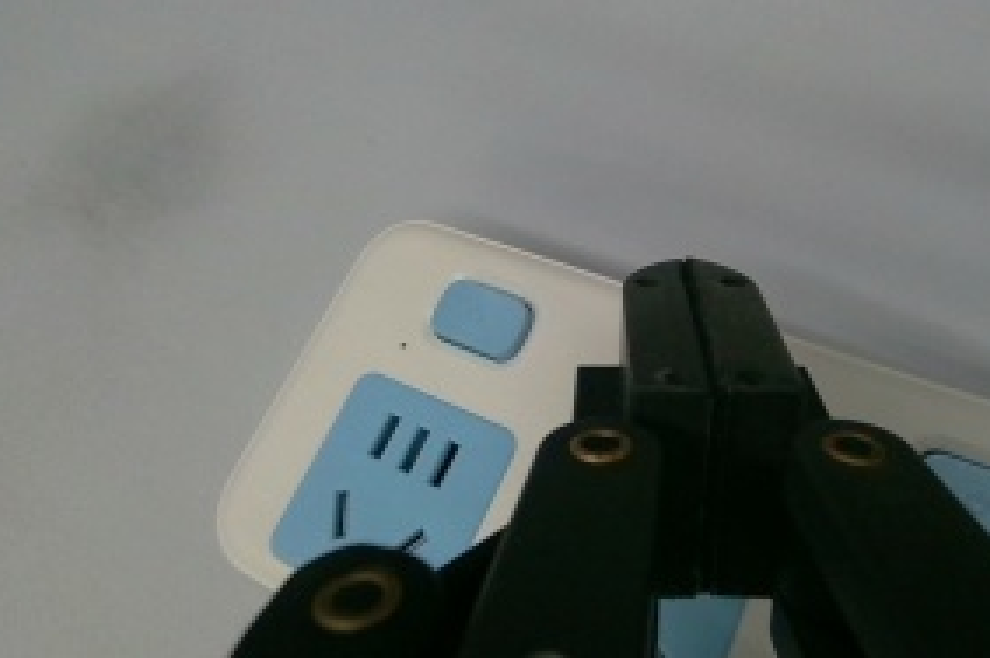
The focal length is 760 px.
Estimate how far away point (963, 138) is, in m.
0.164
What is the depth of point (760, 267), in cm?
16.2
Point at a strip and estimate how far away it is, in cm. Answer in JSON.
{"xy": [369, 306], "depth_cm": 14.4}
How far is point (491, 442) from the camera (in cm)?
12.6
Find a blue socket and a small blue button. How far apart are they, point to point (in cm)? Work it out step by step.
Blue socket: pixel (390, 467), depth ≈ 12.9 cm
Small blue button: pixel (484, 320), depth ≈ 13.7 cm
Gap in the image plane ≈ 2.9 cm
Depth gap = 13.7 - 12.9 = 0.8 cm
Straight-line distance = √(gap in the image plane² + depth gap²) = √(2.9² + 0.8²) = 3.0 cm
